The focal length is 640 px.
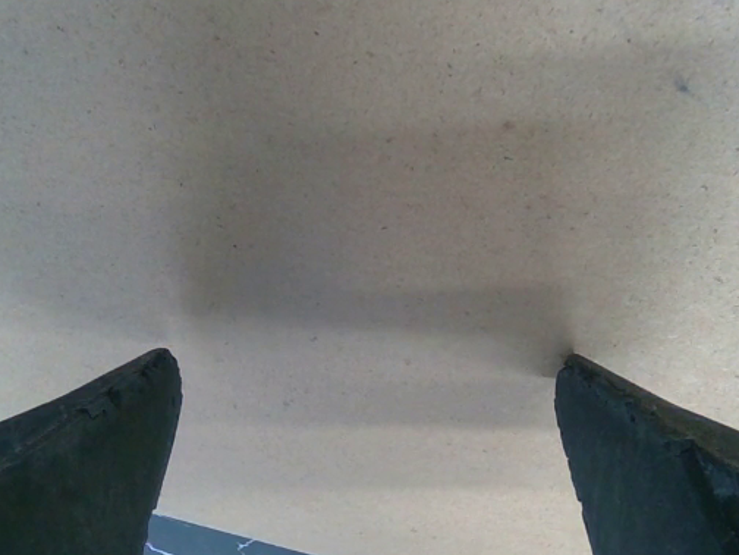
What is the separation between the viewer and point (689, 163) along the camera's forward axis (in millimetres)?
111

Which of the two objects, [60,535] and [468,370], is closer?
[60,535]

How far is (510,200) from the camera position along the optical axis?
0.12 m

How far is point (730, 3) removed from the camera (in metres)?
0.09

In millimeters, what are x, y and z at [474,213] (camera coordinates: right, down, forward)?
(20, -12, 123)

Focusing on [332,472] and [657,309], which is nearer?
[657,309]

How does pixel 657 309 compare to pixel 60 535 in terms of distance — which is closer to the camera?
pixel 60 535

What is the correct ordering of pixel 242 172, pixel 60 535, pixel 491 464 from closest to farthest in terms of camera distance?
1. pixel 60 535
2. pixel 242 172
3. pixel 491 464

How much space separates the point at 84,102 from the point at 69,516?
7.1 cm

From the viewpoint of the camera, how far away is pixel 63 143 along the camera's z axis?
0.12 meters

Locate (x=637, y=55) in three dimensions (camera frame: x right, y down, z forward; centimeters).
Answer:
(4.2, -3.5, 10.0)

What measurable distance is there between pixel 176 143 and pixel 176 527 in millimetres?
177

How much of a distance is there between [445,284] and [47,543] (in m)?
0.09

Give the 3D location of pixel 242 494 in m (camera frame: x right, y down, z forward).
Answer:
(-0.041, 0.070, 0.204)

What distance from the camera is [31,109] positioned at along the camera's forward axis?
0.386 feet

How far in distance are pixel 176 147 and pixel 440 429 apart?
0.10 m

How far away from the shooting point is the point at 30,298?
15.1 cm

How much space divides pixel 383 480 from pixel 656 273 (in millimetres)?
104

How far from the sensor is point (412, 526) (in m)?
0.21

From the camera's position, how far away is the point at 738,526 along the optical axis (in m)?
0.07

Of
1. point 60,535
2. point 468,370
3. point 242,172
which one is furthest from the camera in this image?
point 468,370

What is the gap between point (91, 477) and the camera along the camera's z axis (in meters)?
0.10
